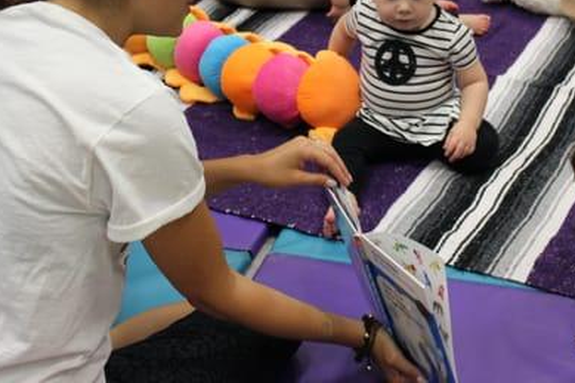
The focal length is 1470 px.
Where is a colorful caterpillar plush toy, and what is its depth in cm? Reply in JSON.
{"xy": [253, 76], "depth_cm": 356.7}
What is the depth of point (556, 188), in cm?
333.8
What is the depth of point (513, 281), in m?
3.11
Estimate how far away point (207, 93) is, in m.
3.71
